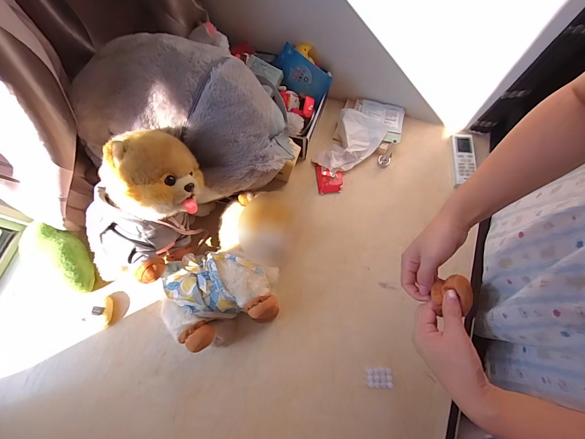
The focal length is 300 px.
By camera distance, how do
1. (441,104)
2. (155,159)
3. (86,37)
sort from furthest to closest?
(441,104) > (86,37) > (155,159)

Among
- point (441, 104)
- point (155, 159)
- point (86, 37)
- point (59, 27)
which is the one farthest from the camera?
point (441, 104)

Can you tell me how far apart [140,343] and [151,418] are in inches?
5.05

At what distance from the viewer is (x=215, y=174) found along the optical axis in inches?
19.30

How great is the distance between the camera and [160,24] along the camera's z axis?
0.526 metres

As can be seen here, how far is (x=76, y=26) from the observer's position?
0.494 meters

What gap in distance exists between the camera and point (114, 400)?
1.753 feet

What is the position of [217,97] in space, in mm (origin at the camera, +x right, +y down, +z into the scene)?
(-111, -180, 439)

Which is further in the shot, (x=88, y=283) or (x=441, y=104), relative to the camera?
(x=441, y=104)

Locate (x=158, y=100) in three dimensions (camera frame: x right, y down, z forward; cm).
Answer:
(-20.1, -17.8, 44.5)

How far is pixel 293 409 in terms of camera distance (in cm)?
52.1

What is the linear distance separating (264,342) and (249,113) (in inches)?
16.15

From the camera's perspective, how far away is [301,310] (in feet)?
1.909

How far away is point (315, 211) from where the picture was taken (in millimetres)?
622

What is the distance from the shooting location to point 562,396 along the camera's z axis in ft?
1.486

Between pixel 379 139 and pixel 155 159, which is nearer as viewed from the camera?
pixel 155 159

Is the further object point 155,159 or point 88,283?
point 88,283

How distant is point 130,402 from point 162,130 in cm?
48.0

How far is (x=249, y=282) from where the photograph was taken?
48.9 centimetres

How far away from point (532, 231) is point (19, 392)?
921mm

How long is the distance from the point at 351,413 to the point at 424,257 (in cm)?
33.2

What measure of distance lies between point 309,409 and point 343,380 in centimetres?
7.6

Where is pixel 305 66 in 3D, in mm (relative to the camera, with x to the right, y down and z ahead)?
(26, -300, 582)
